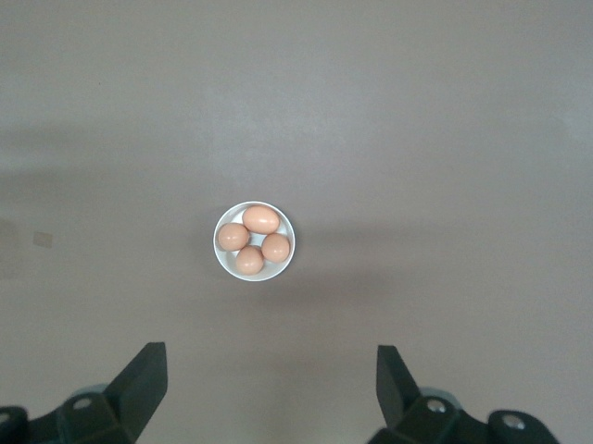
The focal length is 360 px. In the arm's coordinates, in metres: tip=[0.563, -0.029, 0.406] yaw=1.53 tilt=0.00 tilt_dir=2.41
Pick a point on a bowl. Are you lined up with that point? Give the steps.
Bowl: pixel (222, 257)
Spot straight below the gripper: (288, 234)
Error right in the image ≈ -0.100 m
Error up in the image ≈ -0.033 m
Image right, in the arm's axes = (cos(yaw), sin(yaw)) = (cos(1.53), sin(1.53)) = (0.041, 0.999)
Image up, in the arm's axes = (-sin(yaw), cos(yaw)) = (-0.999, 0.041)
Move = error right · image right + error up · image up = -0.100 · (0.041, 0.999) + (-0.033) · (-0.999, 0.041) = (0.029, -0.101) m
Target = tip + move = (0.563, -0.029) + (0.029, -0.101) = (0.592, -0.130) m
Length of the move = √(0.029² + (-0.101)²) = 0.105 m
Lined up (within 0.02 m)? 0.105 ≥ 0.02, so no
